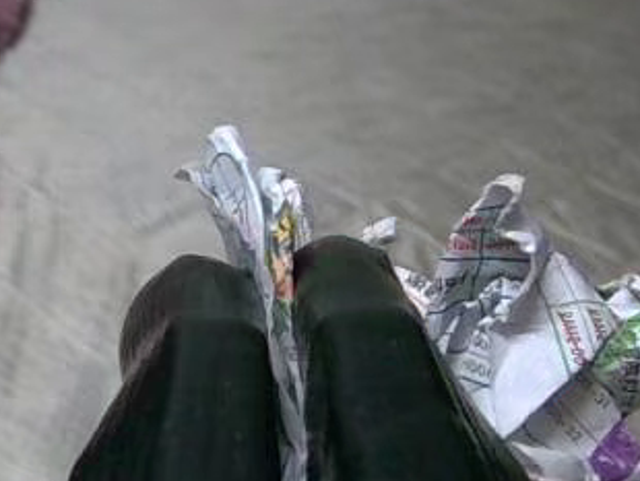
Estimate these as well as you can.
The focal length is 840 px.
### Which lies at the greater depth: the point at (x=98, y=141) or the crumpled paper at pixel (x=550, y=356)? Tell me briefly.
The point at (x=98, y=141), I'd say.

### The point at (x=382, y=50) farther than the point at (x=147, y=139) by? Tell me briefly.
Estimated 18.1cm.

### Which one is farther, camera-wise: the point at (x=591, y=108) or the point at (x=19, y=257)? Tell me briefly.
That would be the point at (x=591, y=108).

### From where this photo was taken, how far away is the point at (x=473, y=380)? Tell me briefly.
Close to 10.9cm.

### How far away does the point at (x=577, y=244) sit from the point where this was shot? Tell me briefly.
Roughly 73.6cm from the viewpoint.

